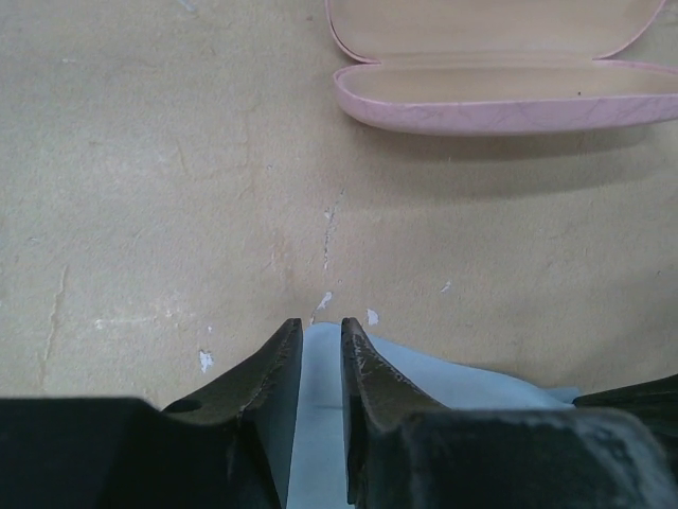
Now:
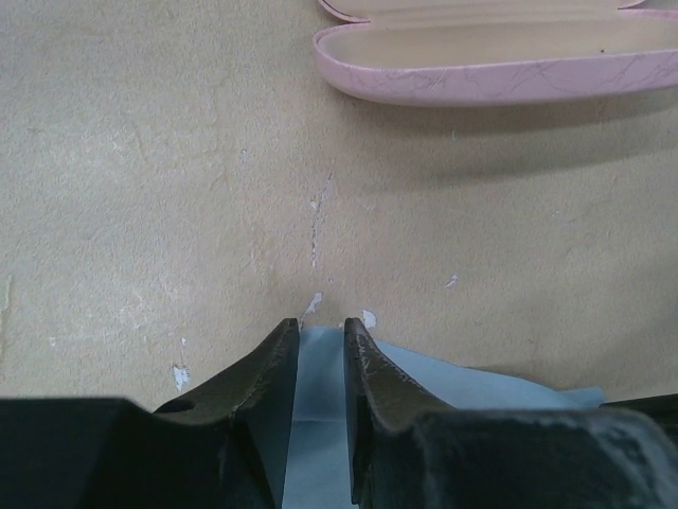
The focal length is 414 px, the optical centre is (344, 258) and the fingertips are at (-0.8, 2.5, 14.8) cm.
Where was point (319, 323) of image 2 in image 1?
[329, 318]
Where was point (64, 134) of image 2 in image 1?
[118, 147]
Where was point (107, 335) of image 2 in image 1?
[144, 320]
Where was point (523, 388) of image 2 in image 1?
[509, 384]
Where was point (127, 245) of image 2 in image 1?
[166, 243]
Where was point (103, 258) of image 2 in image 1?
[144, 253]
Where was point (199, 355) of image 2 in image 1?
[223, 342]
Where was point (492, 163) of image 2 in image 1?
[483, 186]
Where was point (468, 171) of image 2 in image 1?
[462, 191]
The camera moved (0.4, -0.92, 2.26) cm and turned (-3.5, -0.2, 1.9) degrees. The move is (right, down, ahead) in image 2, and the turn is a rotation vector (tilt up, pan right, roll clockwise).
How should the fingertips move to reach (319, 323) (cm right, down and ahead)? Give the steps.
Match in image 1: (329, 318)
Lens distortion: small
With the camera's turn undone = (329, 318) rotated by (3.5, 0.2, -1.9) degrees = (332, 293)
Parallax in y = 293 - 323 = -30 px
Pixels from centre = 293 - 258 = 35 px
Depth = (focal length * move down - pixels from centre * move ahead) / parallax = (414 * (-0.92) - 35 * 2.26) / (-30) = (-380.88 - 79.1) / (-30) = -459.98 / (-30) = 15.3 cm
Right of the camera = (x - centre x) * depth / focal length = (319 - 344) * 15.3 / 414 = -0.9 cm
Down from the camera = (y - centre y) * depth / focal length = (323 - 258) * 15.3 / 414 = 2.4 cm
From the fingertips = (right, down, depth) - fingertips = (-0.9, 2.4, 15.3) - (-0.8, 2.5, 14.8) = (-0.1, -0.1, 0.5) cm
Between the fingers? yes
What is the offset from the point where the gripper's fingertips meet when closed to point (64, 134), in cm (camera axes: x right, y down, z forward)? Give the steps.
Match in image 1: (118, 147)
Lens distortion: small
With the camera's turn undone = (118, 147) rotated by (3.5, 0.2, -1.9) degrees = (112, 127)
Parallax in x = 112 - 64 = 48 px
Pixels from centre = 112 - 344 = -232 px
Depth = (focal length * move right - pixels from centre * move ahead) / parallax = (414 * 0.4 - (-232) * 2.26) / 48 = (165.6 - (-524.32)) / 48 = 689.92 / 48 = 14.4 cm
Right of the camera: about -9.9 cm
Down from the camera: about -4.4 cm
From the fingertips = (right, down, depth) - fingertips = (-9.9, -4.4, 14.4) - (-0.8, 2.5, 14.8) = (-9.1, -6.9, -0.4) cm
Between the fingers? no
